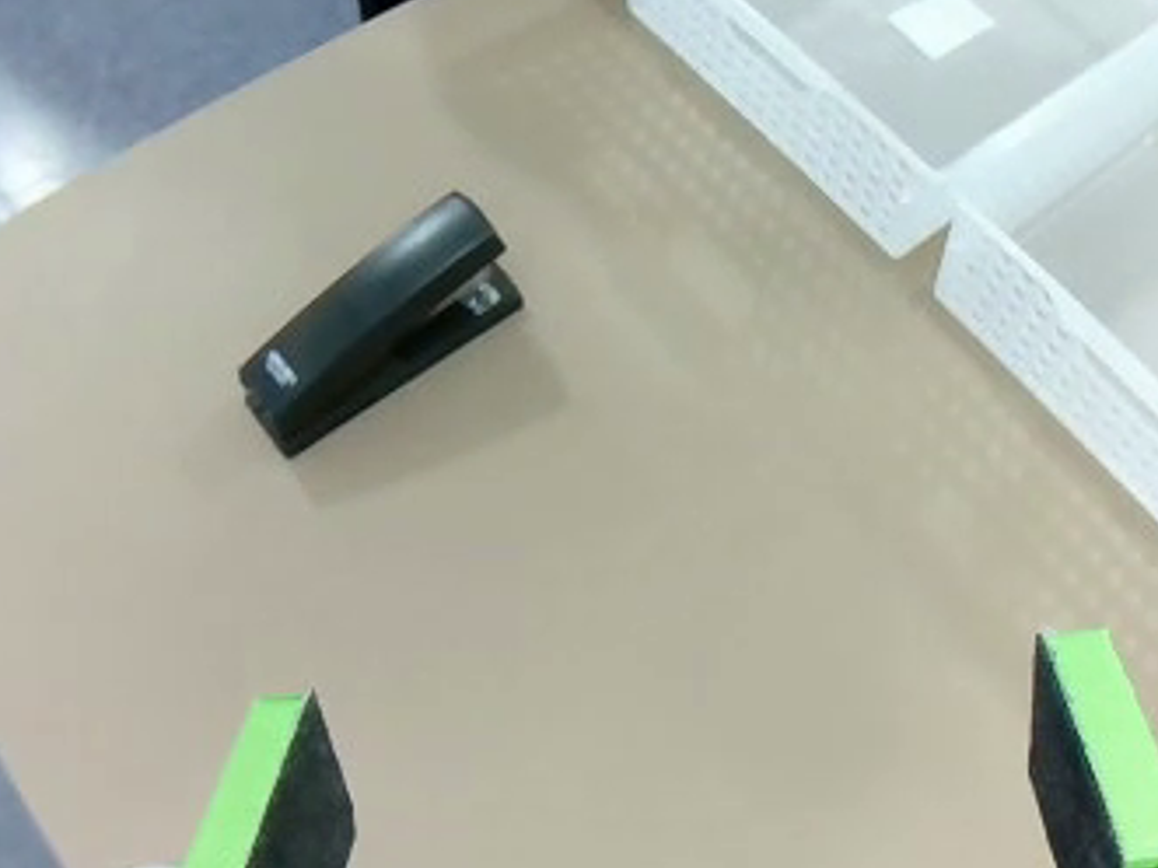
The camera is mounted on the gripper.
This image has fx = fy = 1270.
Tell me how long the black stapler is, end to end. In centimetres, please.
Roughly 11.4 cm
